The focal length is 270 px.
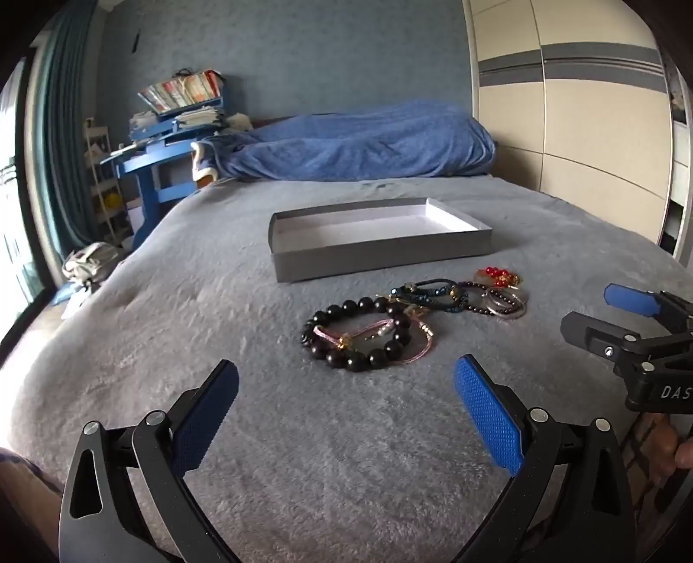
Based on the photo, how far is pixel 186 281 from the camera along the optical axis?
12.22 inches

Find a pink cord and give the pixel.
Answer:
(416, 347)

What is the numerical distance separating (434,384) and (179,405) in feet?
0.486

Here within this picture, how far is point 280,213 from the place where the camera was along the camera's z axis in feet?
1.420

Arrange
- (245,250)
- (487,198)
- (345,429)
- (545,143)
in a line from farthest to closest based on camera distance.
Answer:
(545,143) → (487,198) → (245,250) → (345,429)

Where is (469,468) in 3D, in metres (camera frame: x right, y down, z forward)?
(0.064, 0.095, 0.104)

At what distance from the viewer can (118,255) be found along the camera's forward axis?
1295 mm

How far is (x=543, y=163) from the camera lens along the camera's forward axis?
1.193 meters

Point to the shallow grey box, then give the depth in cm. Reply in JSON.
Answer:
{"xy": [381, 256], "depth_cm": 30.1}

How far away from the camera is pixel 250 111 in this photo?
4.918 ft

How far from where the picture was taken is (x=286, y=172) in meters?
1.038

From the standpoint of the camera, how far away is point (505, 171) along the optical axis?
5.169 feet

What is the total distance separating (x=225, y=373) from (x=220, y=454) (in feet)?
0.224

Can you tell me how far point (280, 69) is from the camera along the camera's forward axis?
4.491ft

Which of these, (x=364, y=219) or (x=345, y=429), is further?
(x=364, y=219)

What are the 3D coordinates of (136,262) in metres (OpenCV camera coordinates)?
(-0.358, -0.040, 0.351)

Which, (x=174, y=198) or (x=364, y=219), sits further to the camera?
(x=174, y=198)

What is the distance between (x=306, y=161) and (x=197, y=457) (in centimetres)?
114.8

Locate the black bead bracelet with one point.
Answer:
[360,334]

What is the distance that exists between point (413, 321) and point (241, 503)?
7.42 inches
